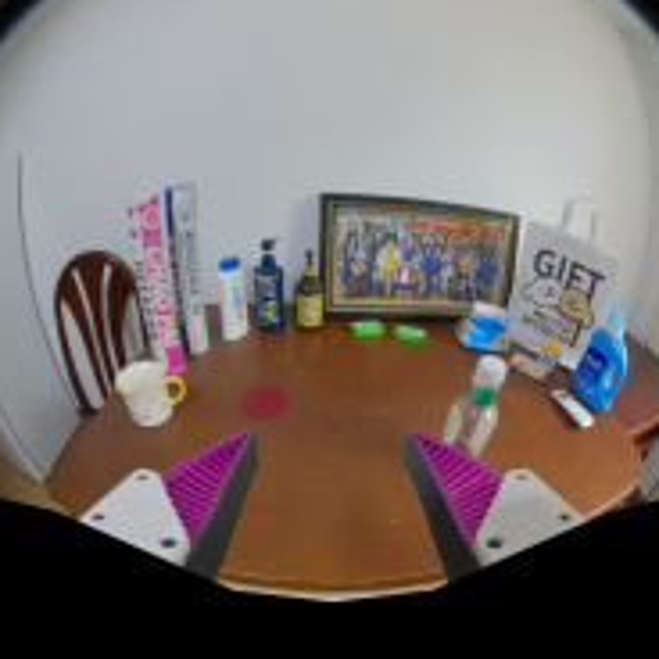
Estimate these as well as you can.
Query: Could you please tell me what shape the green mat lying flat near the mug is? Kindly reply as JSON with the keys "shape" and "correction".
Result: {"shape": "round", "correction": "The flat mat near the mug is red, not green."}
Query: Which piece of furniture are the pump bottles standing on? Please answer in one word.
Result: Table
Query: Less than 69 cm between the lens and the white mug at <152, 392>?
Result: Yes
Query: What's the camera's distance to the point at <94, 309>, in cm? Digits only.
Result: 78.6
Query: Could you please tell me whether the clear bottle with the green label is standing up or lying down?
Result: Standing upright
